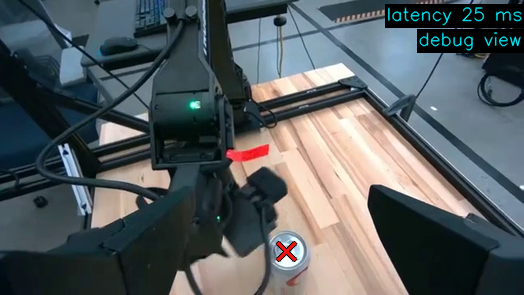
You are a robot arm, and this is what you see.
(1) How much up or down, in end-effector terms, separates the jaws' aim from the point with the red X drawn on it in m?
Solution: down 0.194m
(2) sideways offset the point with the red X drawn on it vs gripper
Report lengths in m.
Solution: right 0.024m
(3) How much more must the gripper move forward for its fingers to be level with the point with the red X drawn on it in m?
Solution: ~0.185m
